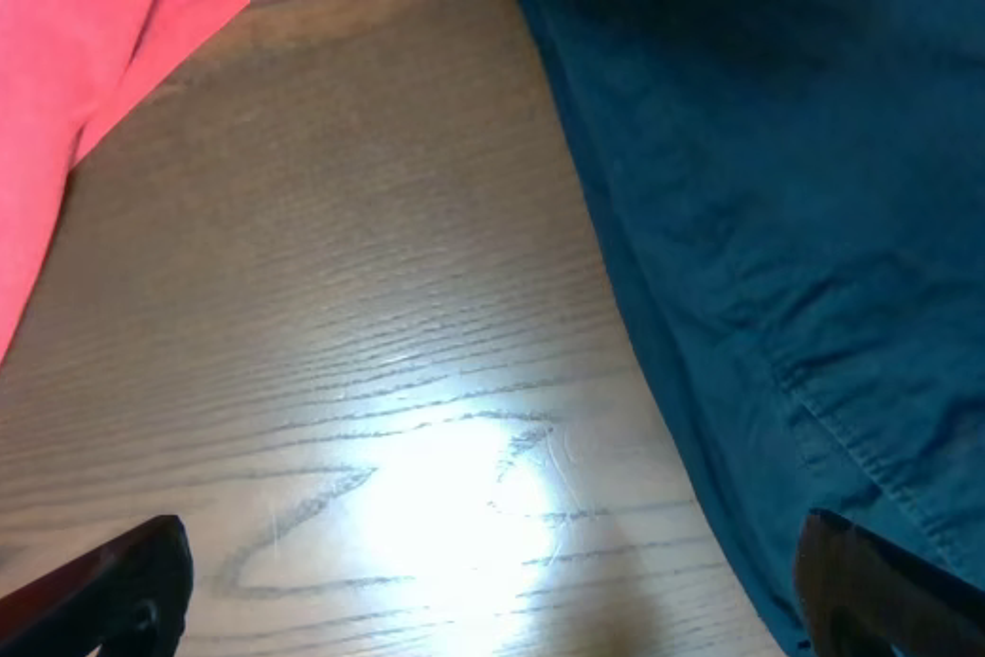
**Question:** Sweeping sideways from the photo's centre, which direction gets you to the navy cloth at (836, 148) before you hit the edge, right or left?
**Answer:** Right

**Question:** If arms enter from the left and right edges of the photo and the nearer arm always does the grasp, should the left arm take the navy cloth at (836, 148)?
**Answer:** No

